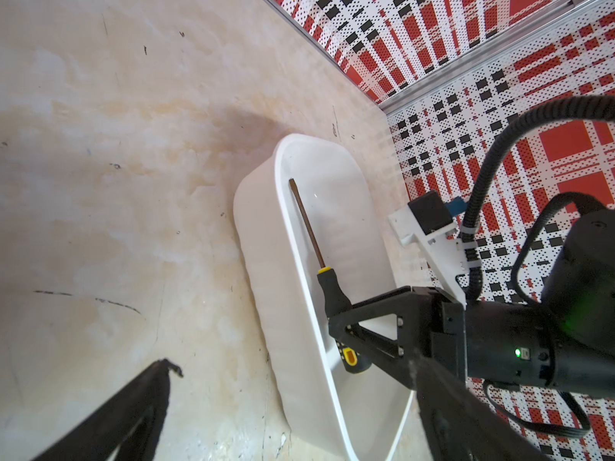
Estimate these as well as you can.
<question>How far does point <390, 415> lie from the point of view of this shot?</question>
<answer>10.5in</answer>
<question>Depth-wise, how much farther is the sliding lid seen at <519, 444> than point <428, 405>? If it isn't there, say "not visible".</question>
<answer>not visible</answer>
<question>Where in the image do you see the screwdriver, and how far from the camera (in inches)? If it isn't there, say "not visible".</question>
<answer><332, 293>, 9.8in</answer>
